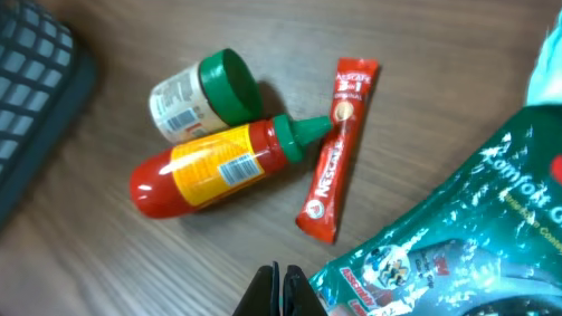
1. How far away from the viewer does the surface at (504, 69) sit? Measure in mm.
I'd say 262 millimeters.
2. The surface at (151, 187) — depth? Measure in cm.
Close to 30.3 centimeters.
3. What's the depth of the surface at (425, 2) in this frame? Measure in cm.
Approximately 30.2 centimeters.
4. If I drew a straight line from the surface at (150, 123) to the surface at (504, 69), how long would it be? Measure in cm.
Best guess: 34.6 centimeters.
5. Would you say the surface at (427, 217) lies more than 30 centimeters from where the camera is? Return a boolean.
False
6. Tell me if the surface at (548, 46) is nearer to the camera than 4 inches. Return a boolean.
False
